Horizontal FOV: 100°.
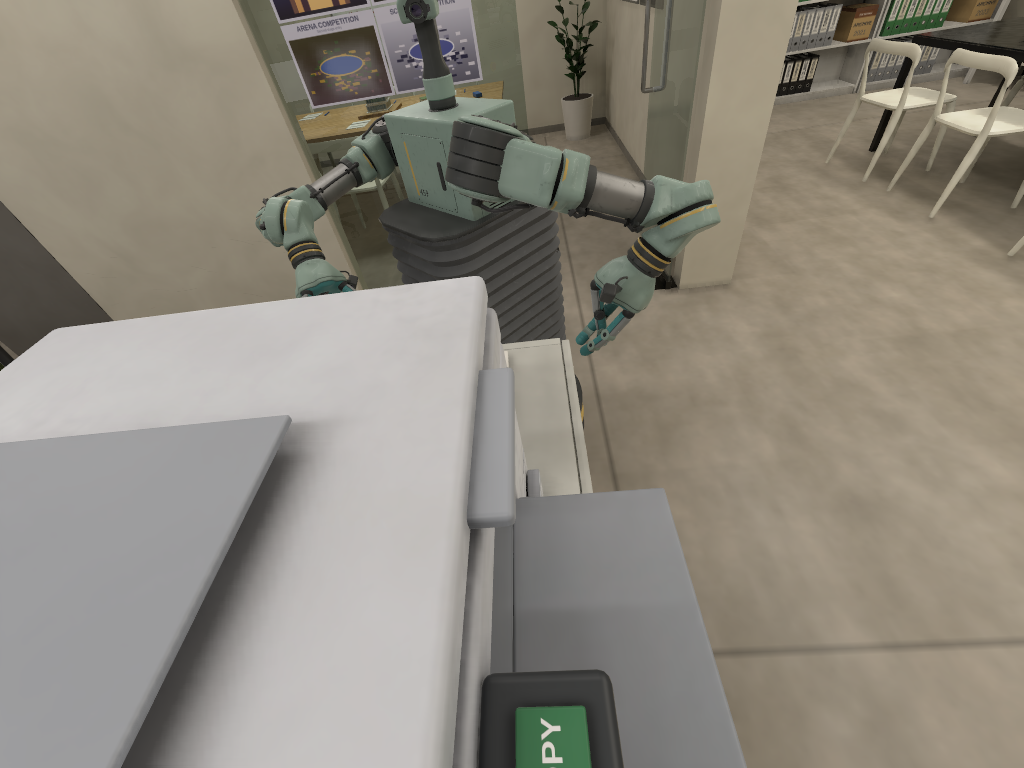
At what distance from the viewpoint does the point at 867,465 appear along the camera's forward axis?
1493 mm

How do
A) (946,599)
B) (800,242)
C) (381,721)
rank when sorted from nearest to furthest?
(381,721) < (946,599) < (800,242)

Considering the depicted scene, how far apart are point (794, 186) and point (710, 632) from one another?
3.270m

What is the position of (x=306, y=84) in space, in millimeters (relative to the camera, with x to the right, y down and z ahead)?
(-855, -1246, 1781)

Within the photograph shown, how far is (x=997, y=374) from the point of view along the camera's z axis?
169.4cm

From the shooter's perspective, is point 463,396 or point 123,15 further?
point 123,15

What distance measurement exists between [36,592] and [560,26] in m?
5.721

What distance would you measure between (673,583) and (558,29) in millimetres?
5624

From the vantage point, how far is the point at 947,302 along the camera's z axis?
203.0 centimetres

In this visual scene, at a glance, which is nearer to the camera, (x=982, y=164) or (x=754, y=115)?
(x=754, y=115)

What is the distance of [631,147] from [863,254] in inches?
87.13

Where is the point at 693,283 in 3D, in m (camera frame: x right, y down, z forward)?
(1.008, -0.558, 2.379)

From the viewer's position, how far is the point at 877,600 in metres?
1.199

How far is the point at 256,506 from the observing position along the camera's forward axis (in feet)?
0.770

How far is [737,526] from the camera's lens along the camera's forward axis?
1402mm

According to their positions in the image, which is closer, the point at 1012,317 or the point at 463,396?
the point at 463,396

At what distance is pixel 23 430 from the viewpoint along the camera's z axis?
0.313 m

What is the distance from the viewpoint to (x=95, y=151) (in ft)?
6.295

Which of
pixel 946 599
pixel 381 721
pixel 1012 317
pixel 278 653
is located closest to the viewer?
pixel 381 721

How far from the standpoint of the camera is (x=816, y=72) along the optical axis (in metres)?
4.682

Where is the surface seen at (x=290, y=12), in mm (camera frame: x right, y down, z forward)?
(-841, -1410, 1625)

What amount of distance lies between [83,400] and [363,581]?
0.999ft

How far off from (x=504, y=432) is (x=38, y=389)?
393 mm
